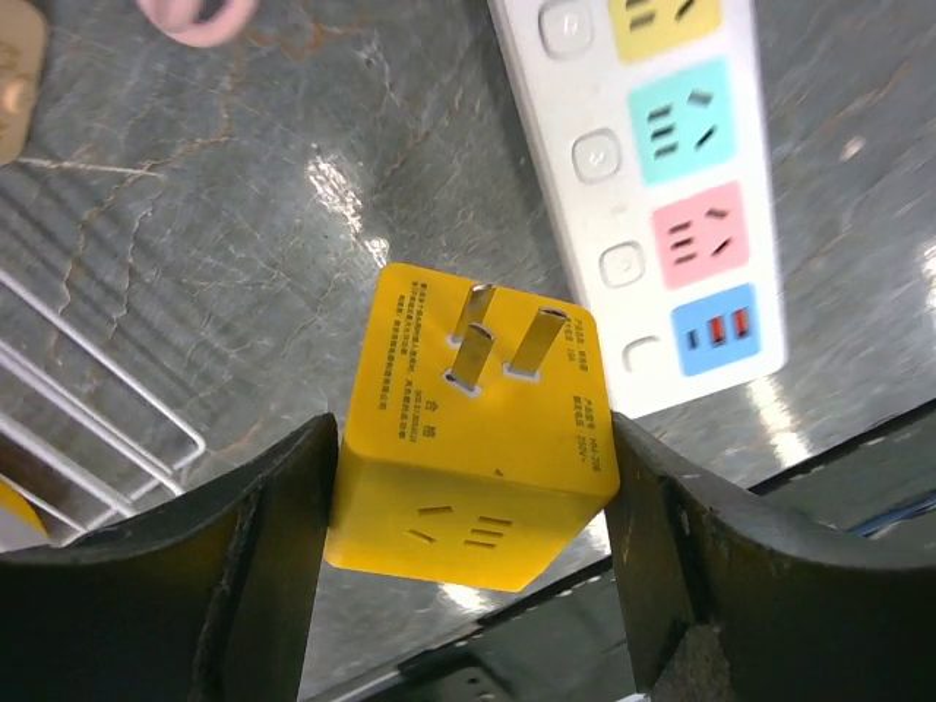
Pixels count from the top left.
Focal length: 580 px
* **the yellow cube socket adapter at [476, 461]_width:** 5.8 cm
